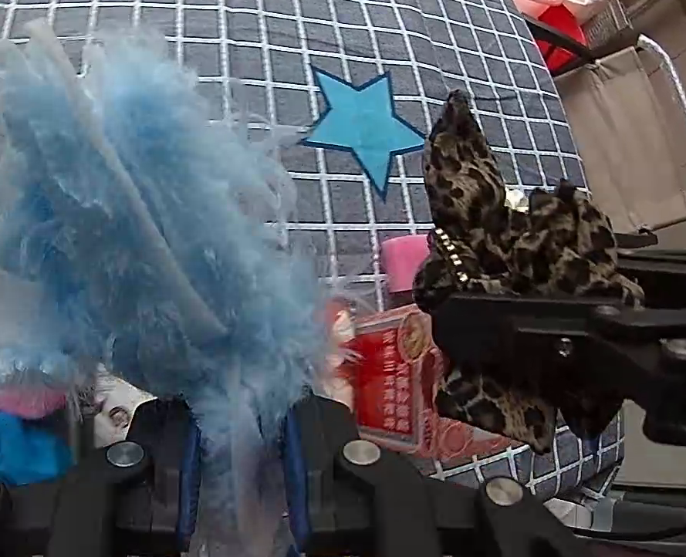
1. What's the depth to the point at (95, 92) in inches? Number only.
2.4
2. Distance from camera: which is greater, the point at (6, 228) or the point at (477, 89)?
point at (477, 89)
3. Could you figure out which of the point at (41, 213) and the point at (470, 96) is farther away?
point at (470, 96)
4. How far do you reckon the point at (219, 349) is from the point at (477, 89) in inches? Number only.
19.6
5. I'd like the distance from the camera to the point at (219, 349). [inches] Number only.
3.3
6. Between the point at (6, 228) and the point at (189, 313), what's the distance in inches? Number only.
1.4
